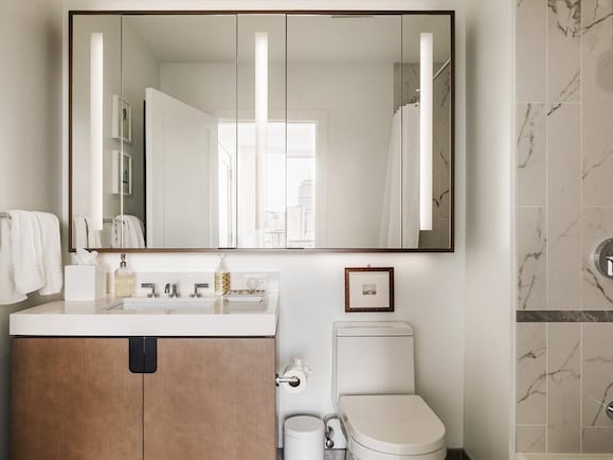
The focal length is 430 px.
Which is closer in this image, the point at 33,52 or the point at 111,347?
the point at 111,347

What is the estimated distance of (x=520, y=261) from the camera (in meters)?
1.51

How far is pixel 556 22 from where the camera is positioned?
1.49 metres

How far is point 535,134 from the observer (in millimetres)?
1507

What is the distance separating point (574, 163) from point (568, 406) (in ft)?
2.79

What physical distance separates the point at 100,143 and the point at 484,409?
1961 mm

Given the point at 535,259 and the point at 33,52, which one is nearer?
the point at 535,259

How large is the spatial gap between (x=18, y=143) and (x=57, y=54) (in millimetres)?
525

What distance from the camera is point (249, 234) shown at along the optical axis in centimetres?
191

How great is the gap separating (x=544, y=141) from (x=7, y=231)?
1.96 m

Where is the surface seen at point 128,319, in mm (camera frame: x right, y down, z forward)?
(-624, 314, 1506)

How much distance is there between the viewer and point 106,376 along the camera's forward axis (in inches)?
59.0

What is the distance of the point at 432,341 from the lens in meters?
2.01

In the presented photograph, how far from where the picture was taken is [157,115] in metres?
1.91

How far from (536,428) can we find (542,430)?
2 centimetres

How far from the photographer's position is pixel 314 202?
193 cm

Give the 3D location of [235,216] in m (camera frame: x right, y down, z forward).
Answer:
(-0.32, -0.06, 1.91)

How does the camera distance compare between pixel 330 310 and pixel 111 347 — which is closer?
pixel 111 347

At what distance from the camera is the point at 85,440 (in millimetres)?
1499

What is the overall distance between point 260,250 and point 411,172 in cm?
75

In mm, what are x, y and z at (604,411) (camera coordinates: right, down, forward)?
(1043, 636, 1508)
